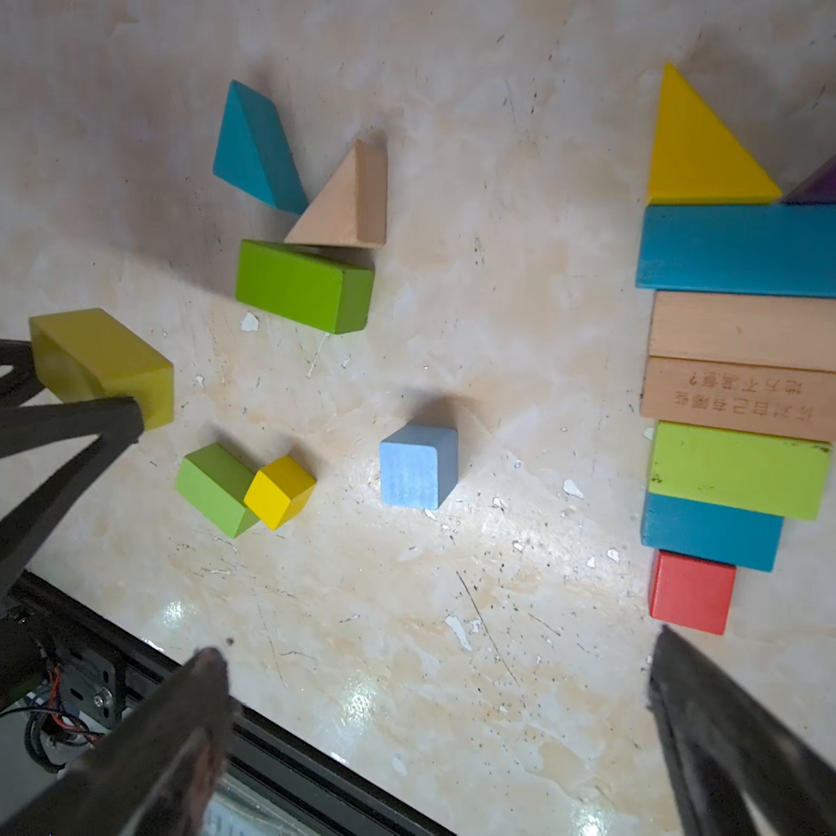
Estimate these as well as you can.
alignment offset from the tool axis to the yellow cube at x=92, y=361	0.15 m left and 0.02 m up.
fingertip distance (the light blue cube at x=417, y=454)	0.13 m.
